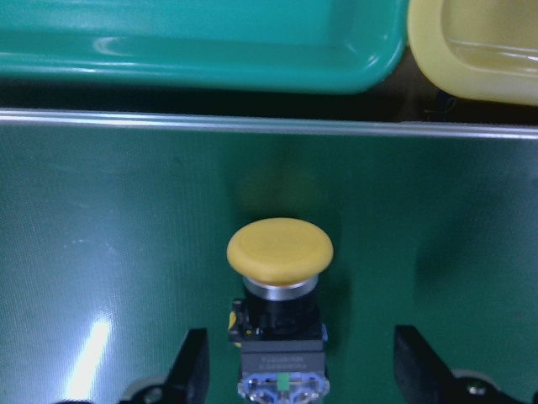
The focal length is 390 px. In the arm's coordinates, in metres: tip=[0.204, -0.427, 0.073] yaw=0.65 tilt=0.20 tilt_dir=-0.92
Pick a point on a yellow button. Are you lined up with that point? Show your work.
Yellow button: pixel (277, 252)
Spot straight below the gripper: (299, 342)
Offset right in the picture ≈ -0.008 m
Offset up in the picture ≈ 0.046 m
Picture right, in the arm's axes = (cos(yaw), sin(yaw)) = (cos(0.65), sin(0.65)) = (0.796, 0.605)
Picture up, in the arm's axes = (-sin(yaw), cos(yaw)) = (-0.605, 0.796)
Move = offset right × picture right + offset up × picture up = -0.008 × (0.796, 0.605) + 0.046 × (-0.605, 0.796) = (-0.034, 0.032) m
Goal = tip + move = (0.204, -0.427) + (-0.034, 0.032) = (0.170, -0.395) m
Length of the move = √((-0.034)² + 0.032²) = 0.047 m
Lined up (within 0.02 m)? 0.047 ≥ 0.02, so no
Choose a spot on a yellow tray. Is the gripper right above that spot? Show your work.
Yellow tray: pixel (475, 46)
Spot straight below the gripper: (299, 342)
Offset right in the picture ≈ 0.094 m
Offset up in the picture ≈ 0.116 m
Picture right, in the arm's axes = (cos(yaw), sin(yaw)) = (cos(0.65), sin(0.65)) = (0.796, 0.605)
Picture up, in the arm's axes = (-sin(yaw), cos(yaw)) = (-0.605, 0.796)
Move = offset right × picture right + offset up × picture up = 0.094 × (0.796, 0.605) + 0.116 × (-0.605, 0.796) = (0.005, 0.149) m
Goal = tip + move = (0.204, -0.427) + (0.005, 0.149) = (0.209, -0.278) m
Length of the move = √(0.005² + 0.149²) = 0.149 m
Lined up (within 0.02 m)? 0.149 ≥ 0.02, so no
